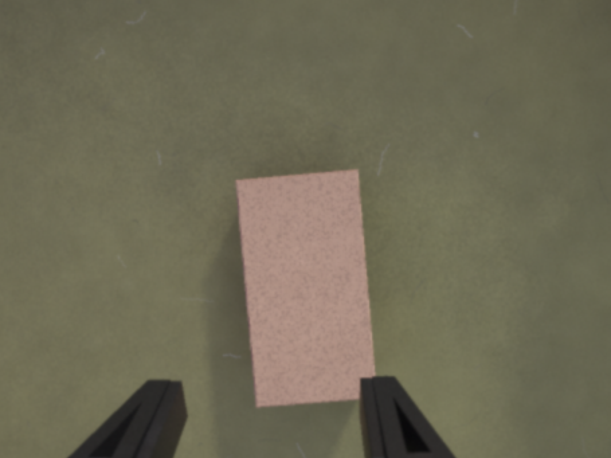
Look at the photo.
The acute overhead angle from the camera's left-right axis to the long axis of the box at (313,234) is 85°.
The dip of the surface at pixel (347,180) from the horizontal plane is 0°.
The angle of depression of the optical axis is 87°.
